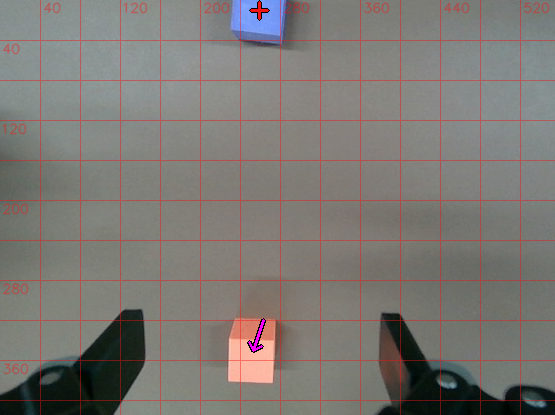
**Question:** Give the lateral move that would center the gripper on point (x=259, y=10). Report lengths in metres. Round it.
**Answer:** Left: 0.02 m

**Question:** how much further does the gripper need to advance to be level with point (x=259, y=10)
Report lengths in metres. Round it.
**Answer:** ~0.33 m

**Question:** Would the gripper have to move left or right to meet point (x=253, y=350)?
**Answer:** Left

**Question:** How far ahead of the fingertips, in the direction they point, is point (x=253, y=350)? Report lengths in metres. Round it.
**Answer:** ~0.35 m

